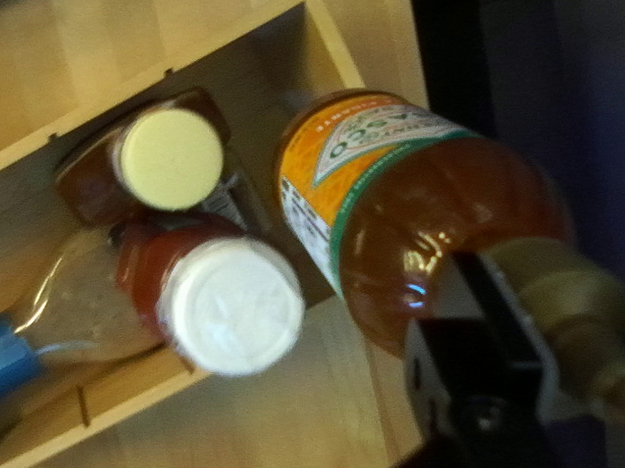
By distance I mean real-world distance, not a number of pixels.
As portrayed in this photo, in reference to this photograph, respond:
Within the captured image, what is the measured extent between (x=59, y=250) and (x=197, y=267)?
178 mm

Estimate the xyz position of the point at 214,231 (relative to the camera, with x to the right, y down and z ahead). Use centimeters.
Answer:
(-3.8, -0.1, 33.2)

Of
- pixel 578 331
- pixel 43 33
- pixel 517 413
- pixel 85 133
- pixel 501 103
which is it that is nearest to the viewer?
pixel 517 413

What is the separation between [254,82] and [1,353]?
0.212 metres

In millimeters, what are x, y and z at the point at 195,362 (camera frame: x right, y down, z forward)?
(-44, 48, 316)

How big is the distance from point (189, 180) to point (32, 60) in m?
0.227

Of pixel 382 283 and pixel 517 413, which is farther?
pixel 382 283

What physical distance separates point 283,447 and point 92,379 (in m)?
0.137

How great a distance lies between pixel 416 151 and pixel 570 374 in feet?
0.230

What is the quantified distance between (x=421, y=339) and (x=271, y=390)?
412 mm

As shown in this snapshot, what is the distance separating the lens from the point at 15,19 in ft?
1.554

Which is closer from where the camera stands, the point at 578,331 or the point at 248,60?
the point at 578,331

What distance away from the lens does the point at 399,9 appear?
546 millimetres

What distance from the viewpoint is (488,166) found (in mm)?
196

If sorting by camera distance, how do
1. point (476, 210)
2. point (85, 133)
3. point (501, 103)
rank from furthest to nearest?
point (501, 103)
point (85, 133)
point (476, 210)

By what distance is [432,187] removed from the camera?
19.3 cm

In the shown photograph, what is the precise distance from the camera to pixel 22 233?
1.566 ft

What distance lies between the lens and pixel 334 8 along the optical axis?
532 millimetres

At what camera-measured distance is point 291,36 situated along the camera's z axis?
1.457 feet

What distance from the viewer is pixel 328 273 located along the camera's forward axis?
221 mm

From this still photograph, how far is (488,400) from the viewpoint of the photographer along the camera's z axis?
11.9cm

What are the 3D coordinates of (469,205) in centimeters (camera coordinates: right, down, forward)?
(3.3, -0.6, 18.8)

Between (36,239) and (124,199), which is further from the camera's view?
(36,239)
